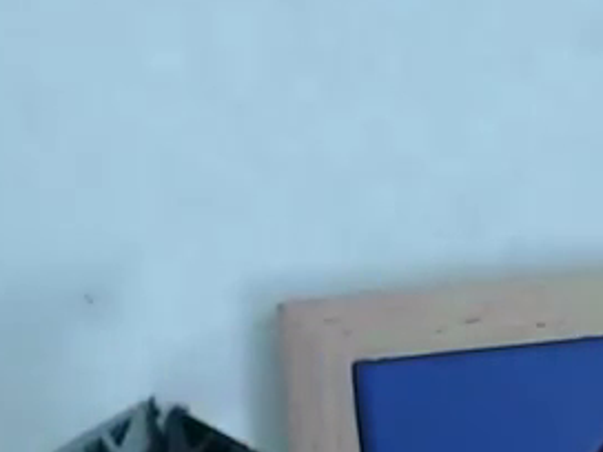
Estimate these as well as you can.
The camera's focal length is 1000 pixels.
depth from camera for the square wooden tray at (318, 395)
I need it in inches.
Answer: Roughly 6.1 inches.
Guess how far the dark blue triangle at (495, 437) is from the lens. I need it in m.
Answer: It's roughly 0.151 meters from the lens.
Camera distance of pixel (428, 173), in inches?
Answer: Approximately 6.3 inches.
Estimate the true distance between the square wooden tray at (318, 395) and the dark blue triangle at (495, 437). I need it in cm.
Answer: Approximately 2.7 centimeters.
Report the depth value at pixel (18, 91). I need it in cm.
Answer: The camera is 16.0 centimeters from pixel (18, 91).
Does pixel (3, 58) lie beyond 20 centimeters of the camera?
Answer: no
